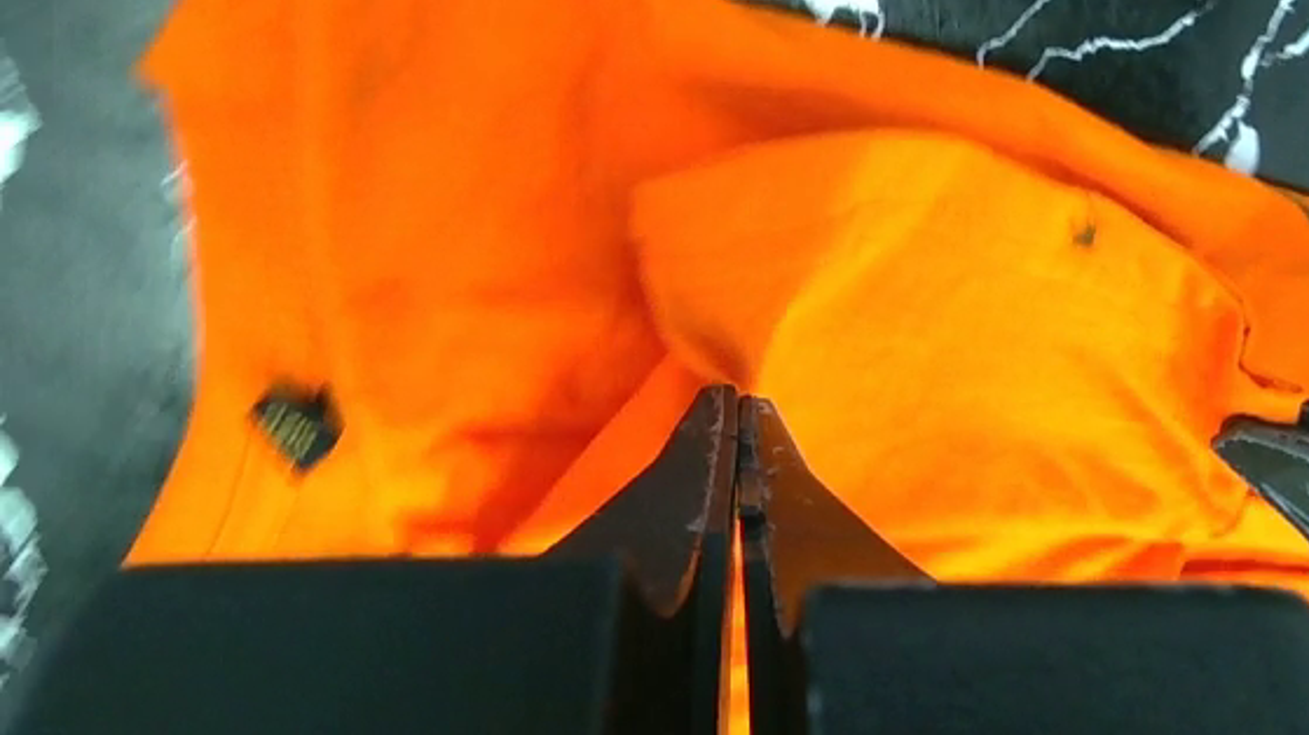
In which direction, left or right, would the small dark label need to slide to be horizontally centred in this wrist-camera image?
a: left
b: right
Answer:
b: right
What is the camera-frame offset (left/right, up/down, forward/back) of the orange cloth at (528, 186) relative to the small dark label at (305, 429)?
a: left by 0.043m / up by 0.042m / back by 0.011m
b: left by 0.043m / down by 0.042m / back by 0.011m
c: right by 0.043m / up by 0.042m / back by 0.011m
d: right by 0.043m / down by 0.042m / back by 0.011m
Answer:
c: right by 0.043m / up by 0.042m / back by 0.011m
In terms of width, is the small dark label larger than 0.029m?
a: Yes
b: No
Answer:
b: No
